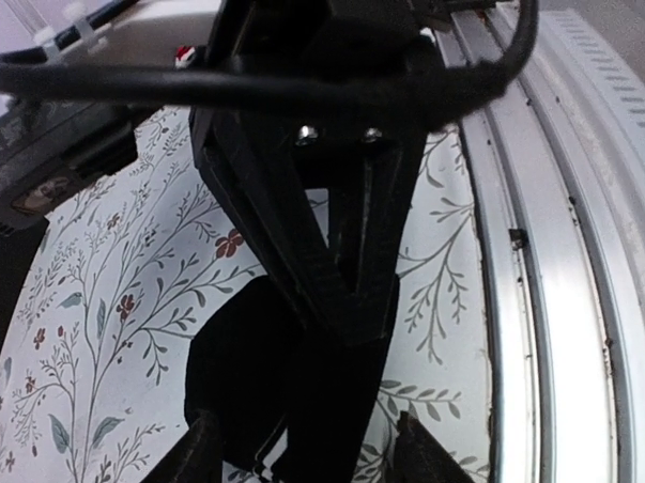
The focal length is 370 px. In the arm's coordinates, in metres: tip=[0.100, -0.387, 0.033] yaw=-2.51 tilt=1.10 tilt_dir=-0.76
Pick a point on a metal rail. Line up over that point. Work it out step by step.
Metal rail: pixel (566, 267)
Spot straight below the gripper: (320, 439)
Error right in the picture ≈ 0.096 m
Error up in the picture ≈ 0.049 m
Picture right, in the arm's axes = (cos(yaw), sin(yaw)) = (cos(-2.51), sin(-2.51)) = (-0.807, -0.590)
Picture up, in the arm's axes = (-sin(yaw), cos(yaw)) = (0.590, -0.807)
Move = error right * picture right + error up * picture up = 0.096 * (-0.807, -0.590) + 0.049 * (0.590, -0.807) = (-0.049, -0.096) m
New position = tip + move = (0.100, -0.387) + (-0.049, -0.096) = (0.051, -0.483) m
Length of the move = sqrt((-0.049)^2 + (-0.096)^2) = 0.108 m
Lined up before the move (within 0.02 m)? 0.108 >= 0.02, so no
